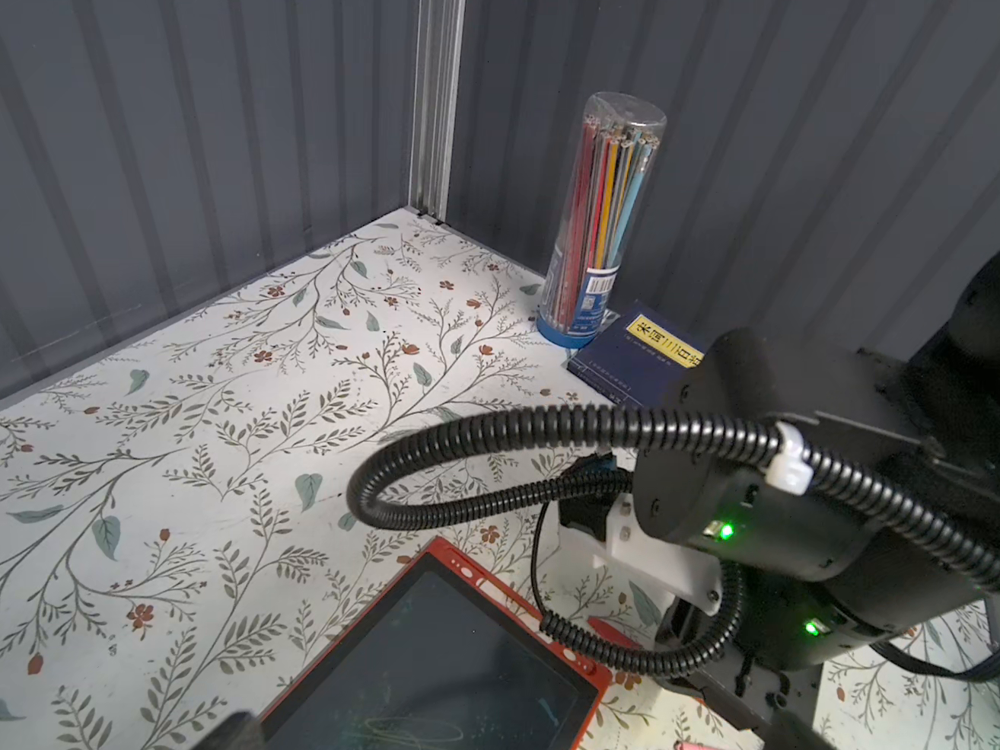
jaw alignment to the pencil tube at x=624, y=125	Right by 92 mm, up by 117 mm
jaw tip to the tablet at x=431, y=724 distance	213 mm
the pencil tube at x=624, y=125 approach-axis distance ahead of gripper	409 mm
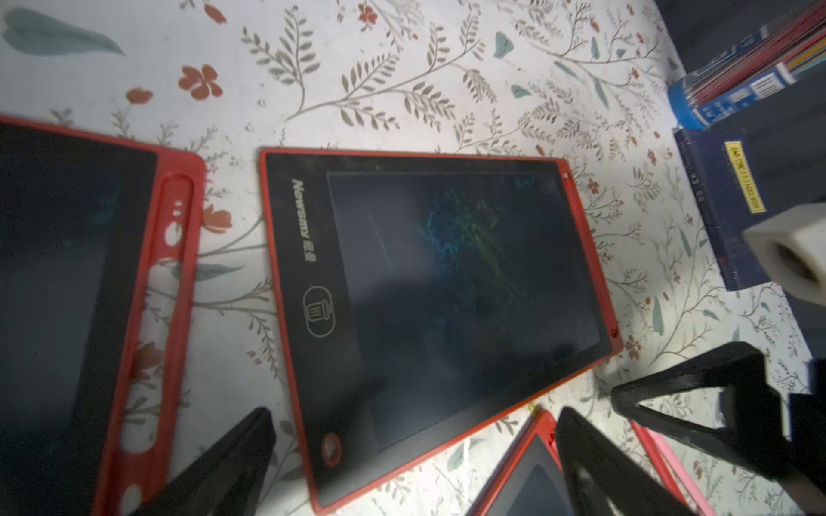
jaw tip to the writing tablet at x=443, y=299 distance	68 mm
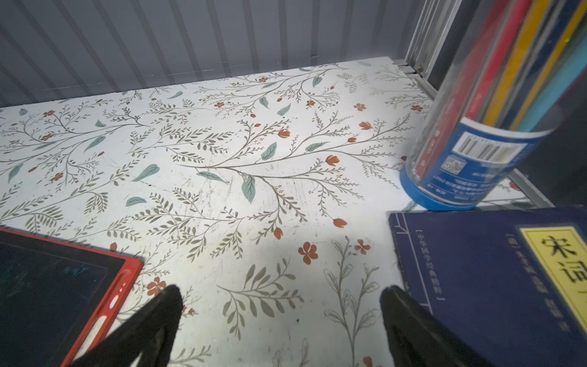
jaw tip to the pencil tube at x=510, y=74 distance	163 mm
